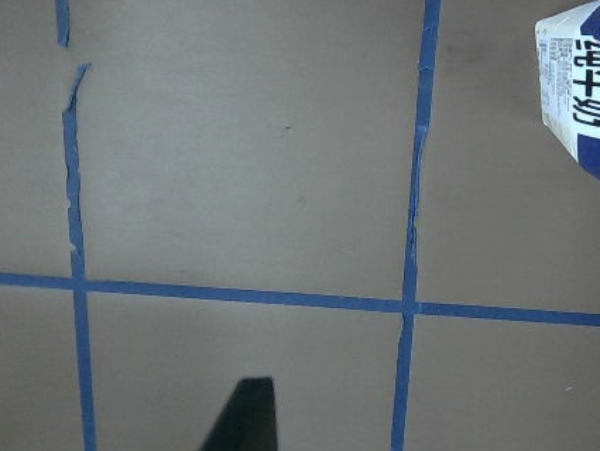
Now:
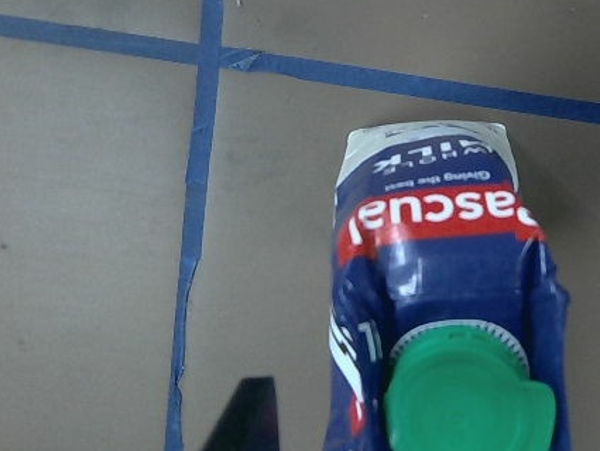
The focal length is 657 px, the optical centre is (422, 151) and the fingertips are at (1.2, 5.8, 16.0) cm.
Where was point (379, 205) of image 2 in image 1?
out of view
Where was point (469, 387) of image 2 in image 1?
out of view
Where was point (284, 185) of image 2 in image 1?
[489, 66]
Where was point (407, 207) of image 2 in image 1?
out of view
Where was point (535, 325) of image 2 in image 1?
out of view
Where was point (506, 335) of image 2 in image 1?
out of view
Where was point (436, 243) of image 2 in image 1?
out of view
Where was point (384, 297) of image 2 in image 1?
out of view
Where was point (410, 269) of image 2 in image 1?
out of view
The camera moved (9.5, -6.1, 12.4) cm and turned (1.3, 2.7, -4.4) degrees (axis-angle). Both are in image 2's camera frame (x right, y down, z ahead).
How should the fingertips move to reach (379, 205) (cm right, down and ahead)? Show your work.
Same point in image 1: out of view, so can't triangulate
Estimated depth: about 15.4 cm
Right of the camera = (x - centre x) * depth / focal length = (379 - 422) * 15.4 / 657 = -1.0 cm
Down from the camera = (y - centre y) * depth / focal length = (205 - 151) * 15.4 / 657 = 1.3 cm
From the fingertips = (right, down, depth) - fingertips = (-1.0, 1.3, 15.4) - (1.2, 5.8, 16.0) = (-2.2, -4.5, -0.6) cm
Between the fingers? no
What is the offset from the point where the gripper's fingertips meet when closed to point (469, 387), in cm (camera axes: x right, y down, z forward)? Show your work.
Same point in image 1: out of view, so can't triangulate
Estimated depth: about 13.3 cm
Right of the camera = (x - centre x) * depth / focal length = (469 - 422) * 13.3 / 657 = 1.0 cm
Down from the camera = (y - centre y) * depth / focal length = (387 - 151) * 13.3 / 657 = 4.8 cm
From the fingertips = (right, down, depth) - fingertips = (1.0, 4.8, 13.3) - (1.2, 5.8, 16.0) = (-0.2, -1.0, -2.7) cm
Between the fingers? maybe
